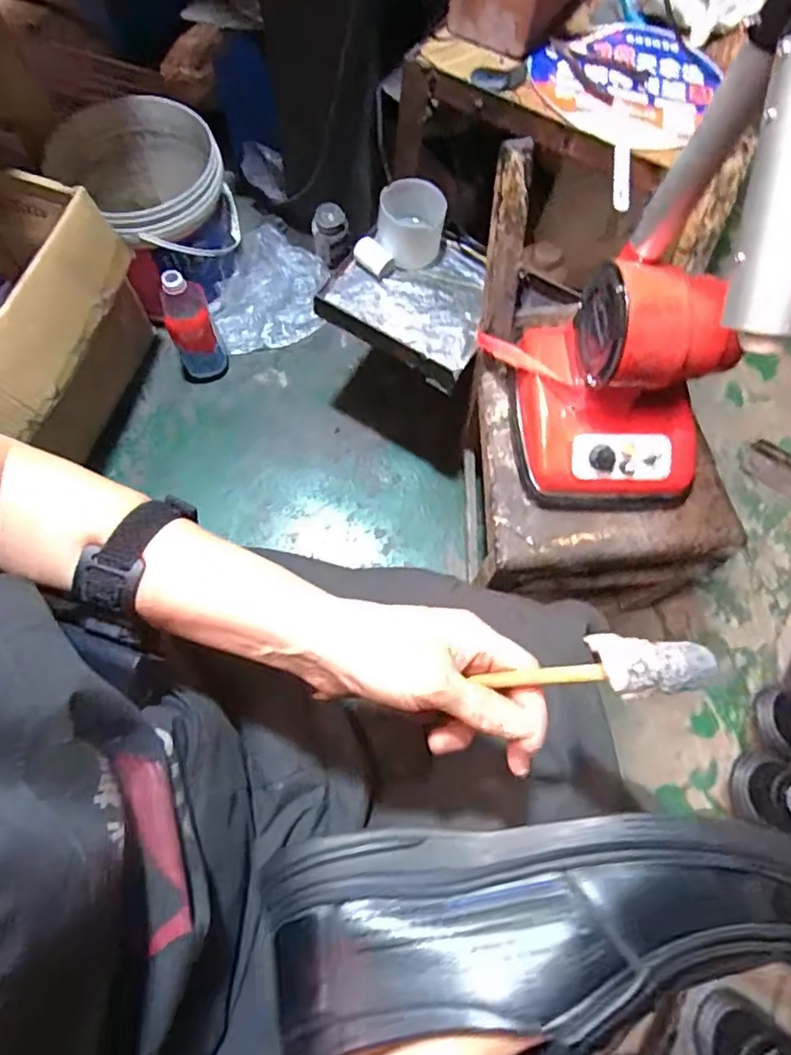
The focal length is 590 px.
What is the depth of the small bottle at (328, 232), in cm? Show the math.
Edges: (326, 202), (336, 268)
Physical size ≈ 12.0 cm
Size in pixels = sqrt((336 - 326)^2 + (268 - 202)^2) = 67 px
Depth = focal length * physical size / size in pixels = 590 * 12.0 / 67 = 105.7 cm
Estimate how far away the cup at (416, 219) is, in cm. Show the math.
Edges: (411, 177), (411, 272)
Physical size ≈ 12.9 cm
Size in pixels = 272 - 177 = 95 px
Depth = focal length * physical size / size in pixels = 590 * 12.9 / 95 = 80.1 cm
